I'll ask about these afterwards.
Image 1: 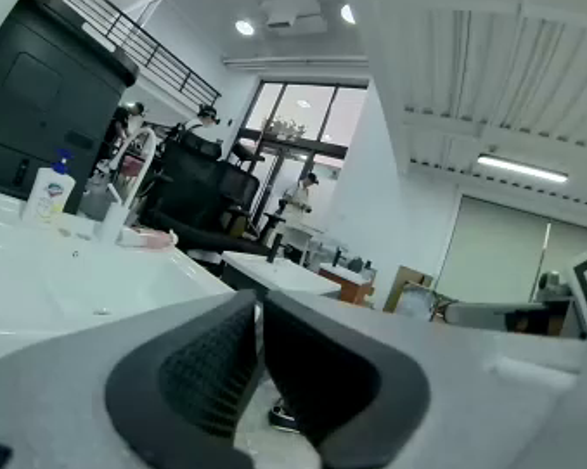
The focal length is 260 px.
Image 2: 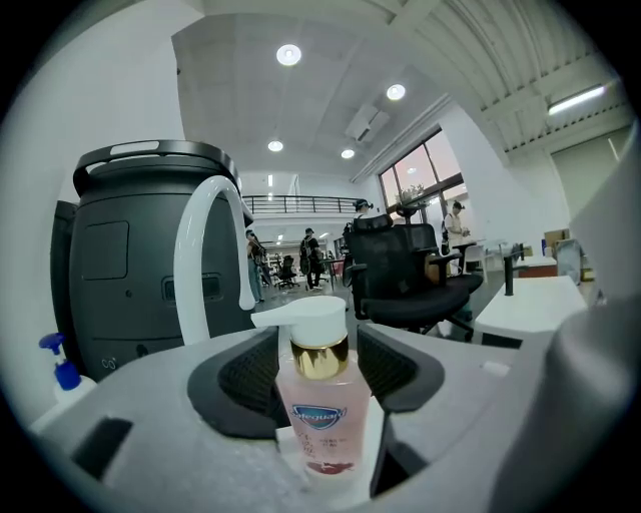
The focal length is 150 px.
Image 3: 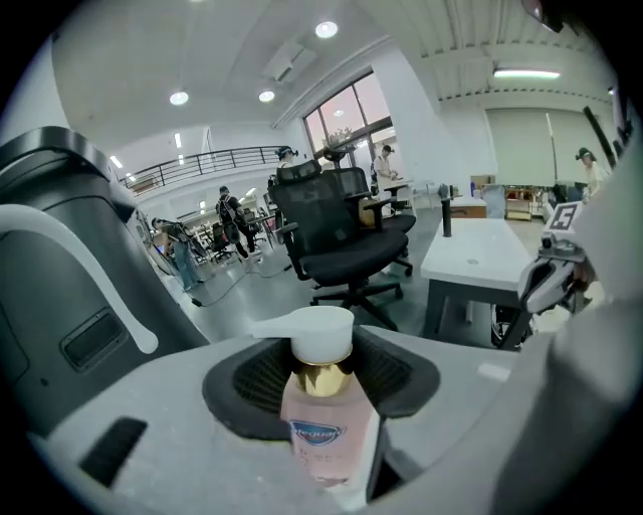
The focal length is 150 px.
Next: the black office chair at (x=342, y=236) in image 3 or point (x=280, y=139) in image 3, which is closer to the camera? The black office chair at (x=342, y=236) in image 3.
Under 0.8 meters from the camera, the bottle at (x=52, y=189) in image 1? Yes.
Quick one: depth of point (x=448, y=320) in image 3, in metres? 0.56 meters.
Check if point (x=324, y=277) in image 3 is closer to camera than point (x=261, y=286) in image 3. Yes.
